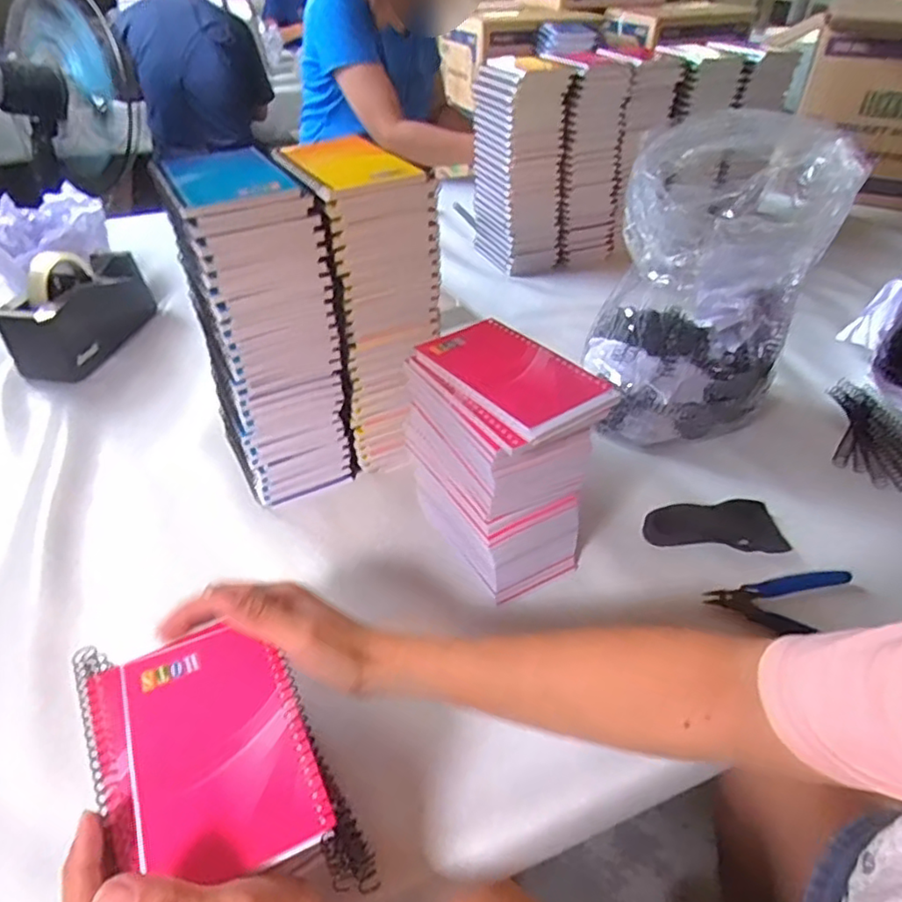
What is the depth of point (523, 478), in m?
0.45
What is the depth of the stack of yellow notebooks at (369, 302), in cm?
57.7
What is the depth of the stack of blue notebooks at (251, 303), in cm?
53.6
